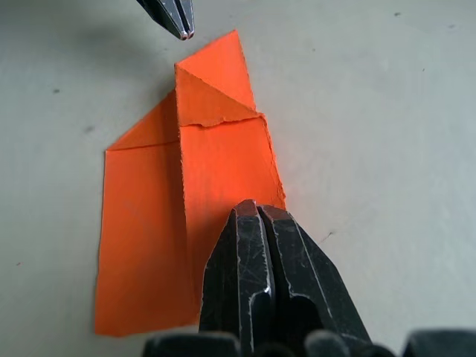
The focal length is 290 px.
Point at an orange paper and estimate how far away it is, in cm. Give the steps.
Pixel: (197, 158)
Endpoints: (105, 178), (283, 190)
Span in pixels = √((283 − 105)² + (190 − 178)²) = 178 px
Actual span ≈ 7.7 cm
Depth = focal length × actual span ÷ span in pixels = 290 × 7.7 ÷ 178 = 12.5 cm
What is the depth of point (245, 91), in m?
0.144
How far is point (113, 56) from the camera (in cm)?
16.4
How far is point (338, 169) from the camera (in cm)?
12.4
